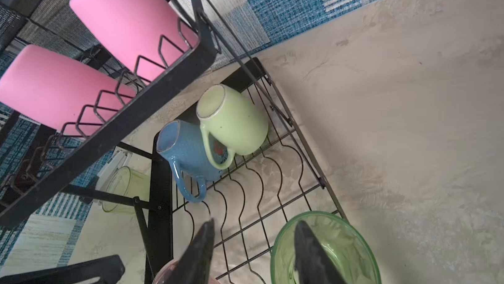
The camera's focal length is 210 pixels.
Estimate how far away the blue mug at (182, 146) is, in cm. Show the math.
Actual size: about 12.1 cm
Opposite edges: (169, 123), (206, 189)
Size in pixels = sqrt((206 - 169)^2 + (189 - 123)^2) = 76 px
Depth = focal length * actual size / size in pixels = 210 * 12.1 / 76 = 33.4 cm
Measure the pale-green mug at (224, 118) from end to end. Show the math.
Actual size: about 12.1 cm
Opposite edges: (207, 89), (246, 154)
Size in pixels = sqrt((246 - 207)^2 + (154 - 89)^2) = 76 px
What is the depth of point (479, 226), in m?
0.207
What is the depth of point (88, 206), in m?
0.679
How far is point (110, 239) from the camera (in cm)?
50.2
